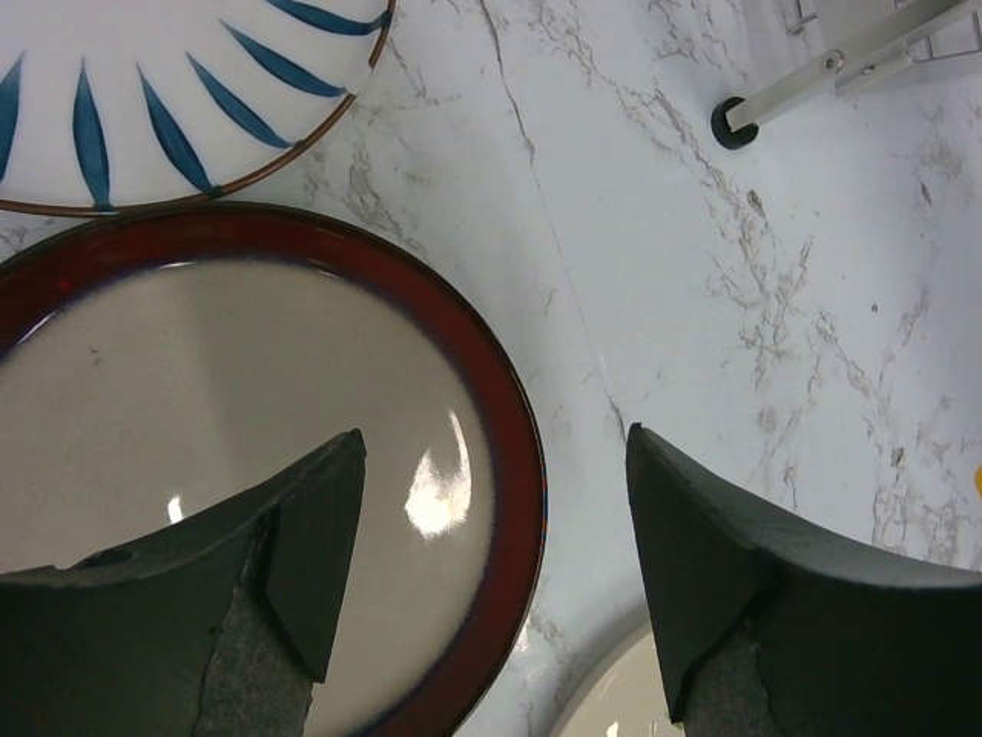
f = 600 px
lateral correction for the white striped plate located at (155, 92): Left
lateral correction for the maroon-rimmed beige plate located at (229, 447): Left
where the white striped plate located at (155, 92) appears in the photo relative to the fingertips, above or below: Above
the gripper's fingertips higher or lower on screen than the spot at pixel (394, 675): Higher
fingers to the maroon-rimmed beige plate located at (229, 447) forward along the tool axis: 2.7 centimetres
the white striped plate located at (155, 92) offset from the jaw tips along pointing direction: 11.1 centimetres
